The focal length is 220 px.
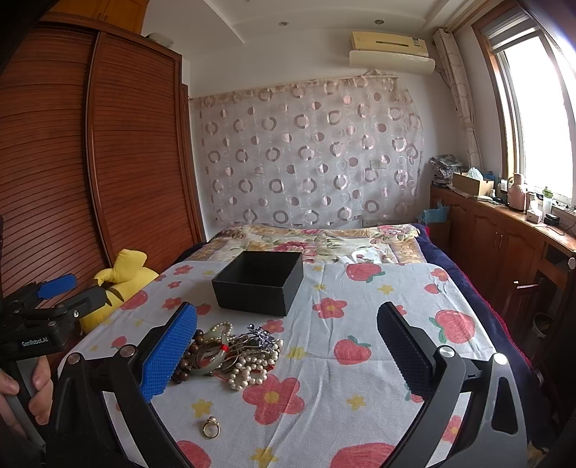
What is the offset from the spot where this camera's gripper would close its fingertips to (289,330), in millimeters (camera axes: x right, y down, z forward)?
(3, 90, 177)

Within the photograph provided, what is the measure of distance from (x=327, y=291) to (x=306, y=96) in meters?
2.045

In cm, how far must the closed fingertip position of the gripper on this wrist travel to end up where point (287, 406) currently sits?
14.9

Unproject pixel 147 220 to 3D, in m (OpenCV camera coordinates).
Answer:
(-0.725, -0.115, 0.984)

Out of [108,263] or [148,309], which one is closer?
[148,309]

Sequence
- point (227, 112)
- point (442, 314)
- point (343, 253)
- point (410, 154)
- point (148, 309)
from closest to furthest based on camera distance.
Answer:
point (442, 314)
point (148, 309)
point (343, 253)
point (410, 154)
point (227, 112)

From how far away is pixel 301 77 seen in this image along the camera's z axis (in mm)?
1717

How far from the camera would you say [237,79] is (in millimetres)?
1808

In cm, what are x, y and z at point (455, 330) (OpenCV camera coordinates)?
(24.7, 12.8, 23.6)

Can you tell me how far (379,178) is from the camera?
194.5cm

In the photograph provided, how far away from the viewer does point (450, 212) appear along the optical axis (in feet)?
4.992

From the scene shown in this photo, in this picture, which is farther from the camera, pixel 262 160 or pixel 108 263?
pixel 262 160

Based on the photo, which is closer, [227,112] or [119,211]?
[119,211]

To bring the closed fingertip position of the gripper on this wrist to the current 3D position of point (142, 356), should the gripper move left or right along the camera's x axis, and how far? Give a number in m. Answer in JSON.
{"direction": "left", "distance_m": 0.054}

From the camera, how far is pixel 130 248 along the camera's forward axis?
2.844 ft

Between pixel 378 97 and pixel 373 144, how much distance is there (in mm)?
502

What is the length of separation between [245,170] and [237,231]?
94.1 centimetres

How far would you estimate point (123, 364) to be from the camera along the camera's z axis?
53 mm

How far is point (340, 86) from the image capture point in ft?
5.535

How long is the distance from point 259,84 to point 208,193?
1.306 m

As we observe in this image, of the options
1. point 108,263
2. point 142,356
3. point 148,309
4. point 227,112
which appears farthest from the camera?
point 227,112

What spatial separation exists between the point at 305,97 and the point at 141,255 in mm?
1947

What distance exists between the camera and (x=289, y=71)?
1711 millimetres

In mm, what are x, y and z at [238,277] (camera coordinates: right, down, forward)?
(-96, 69, 433)

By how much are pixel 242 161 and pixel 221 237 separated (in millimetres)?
1025

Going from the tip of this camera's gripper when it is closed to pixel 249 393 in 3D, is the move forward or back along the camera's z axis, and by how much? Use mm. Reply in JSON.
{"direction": "forward", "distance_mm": 78}

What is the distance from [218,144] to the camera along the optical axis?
2.087 m
